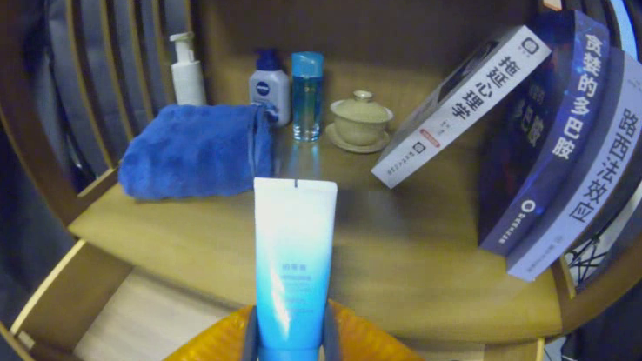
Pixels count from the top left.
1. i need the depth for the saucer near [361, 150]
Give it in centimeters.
36.5 cm
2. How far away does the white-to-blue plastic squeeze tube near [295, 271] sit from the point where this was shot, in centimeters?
11.5 cm
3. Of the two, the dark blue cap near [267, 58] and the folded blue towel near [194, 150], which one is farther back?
the dark blue cap
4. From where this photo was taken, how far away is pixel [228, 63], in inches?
16.8 in
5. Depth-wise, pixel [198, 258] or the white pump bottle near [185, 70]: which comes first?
pixel [198, 258]
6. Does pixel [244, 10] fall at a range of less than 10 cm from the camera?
no
